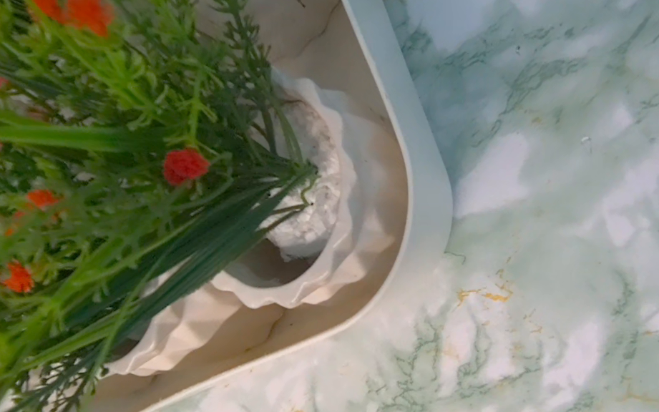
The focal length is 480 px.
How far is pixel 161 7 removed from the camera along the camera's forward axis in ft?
0.45

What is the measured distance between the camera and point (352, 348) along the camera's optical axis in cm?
25.8

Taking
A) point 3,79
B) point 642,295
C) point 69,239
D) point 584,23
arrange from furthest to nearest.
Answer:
1. point 584,23
2. point 642,295
3. point 3,79
4. point 69,239

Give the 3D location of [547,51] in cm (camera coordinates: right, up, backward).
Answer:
(10.4, 6.8, -22.0)

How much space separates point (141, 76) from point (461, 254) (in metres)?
0.16

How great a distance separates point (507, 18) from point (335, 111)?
0.371ft

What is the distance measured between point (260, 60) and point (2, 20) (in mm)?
67

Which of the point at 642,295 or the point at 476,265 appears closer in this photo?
the point at 642,295

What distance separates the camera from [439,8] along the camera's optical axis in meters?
0.25

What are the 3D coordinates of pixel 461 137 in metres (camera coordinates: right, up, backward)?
(0.068, 0.032, -0.237)

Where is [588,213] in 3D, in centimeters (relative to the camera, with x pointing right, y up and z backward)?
(11.9, -0.3, -20.3)

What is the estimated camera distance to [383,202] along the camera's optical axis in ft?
0.61

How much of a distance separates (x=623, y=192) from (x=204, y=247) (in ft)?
0.57

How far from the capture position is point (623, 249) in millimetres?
194

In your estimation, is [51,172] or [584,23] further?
[584,23]

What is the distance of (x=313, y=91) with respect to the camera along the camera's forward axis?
181mm

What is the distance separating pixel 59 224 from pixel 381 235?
10.0 cm

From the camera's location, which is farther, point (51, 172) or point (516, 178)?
point (516, 178)

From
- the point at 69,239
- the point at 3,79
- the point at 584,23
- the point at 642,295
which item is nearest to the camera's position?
the point at 69,239

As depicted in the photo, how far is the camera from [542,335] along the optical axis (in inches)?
8.16

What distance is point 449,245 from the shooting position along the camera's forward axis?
0.770 feet

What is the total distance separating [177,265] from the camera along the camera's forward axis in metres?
0.15

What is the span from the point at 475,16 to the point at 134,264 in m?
0.19
